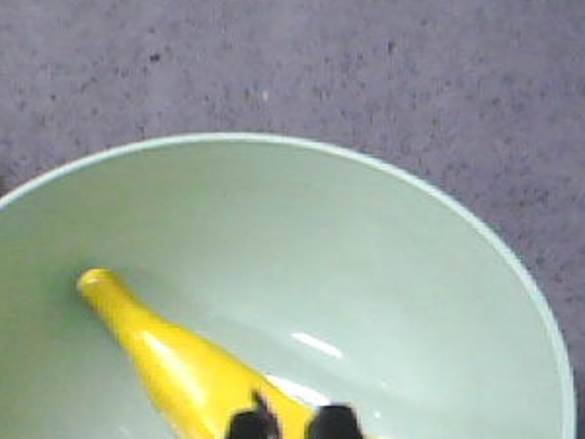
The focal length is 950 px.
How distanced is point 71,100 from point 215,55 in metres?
0.088

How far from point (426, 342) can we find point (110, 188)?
124 mm

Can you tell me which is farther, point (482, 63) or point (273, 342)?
point (482, 63)

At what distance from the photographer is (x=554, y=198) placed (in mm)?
465

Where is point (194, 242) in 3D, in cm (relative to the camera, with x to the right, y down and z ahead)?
(-3.7, 0.9, 35.4)

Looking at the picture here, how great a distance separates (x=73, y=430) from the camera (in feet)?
1.097

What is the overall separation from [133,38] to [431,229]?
0.971 ft

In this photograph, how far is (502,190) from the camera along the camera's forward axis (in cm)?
46.9

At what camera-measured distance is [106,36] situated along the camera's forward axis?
0.560 metres

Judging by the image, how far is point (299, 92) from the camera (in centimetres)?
52.4

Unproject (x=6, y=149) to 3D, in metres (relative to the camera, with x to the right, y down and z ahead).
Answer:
(-0.144, -0.035, 0.480)

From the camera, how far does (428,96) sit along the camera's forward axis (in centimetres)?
52.4

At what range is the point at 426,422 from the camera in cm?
33.0

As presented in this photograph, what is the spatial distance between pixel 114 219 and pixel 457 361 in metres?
0.130

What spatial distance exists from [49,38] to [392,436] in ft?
1.102

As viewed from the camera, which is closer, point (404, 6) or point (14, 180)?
point (14, 180)

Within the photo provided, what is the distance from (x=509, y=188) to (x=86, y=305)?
0.225 meters

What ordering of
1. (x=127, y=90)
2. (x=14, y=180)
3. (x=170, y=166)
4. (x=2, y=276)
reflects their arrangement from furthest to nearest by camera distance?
(x=127, y=90)
(x=14, y=180)
(x=170, y=166)
(x=2, y=276)

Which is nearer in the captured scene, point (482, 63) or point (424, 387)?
point (424, 387)

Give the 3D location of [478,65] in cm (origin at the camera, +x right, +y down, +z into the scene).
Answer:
(10.6, -8.8, 54.7)

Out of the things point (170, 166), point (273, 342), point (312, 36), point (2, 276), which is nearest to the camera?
point (2, 276)

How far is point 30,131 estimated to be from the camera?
1.613 feet

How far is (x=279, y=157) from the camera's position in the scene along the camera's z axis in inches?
13.30
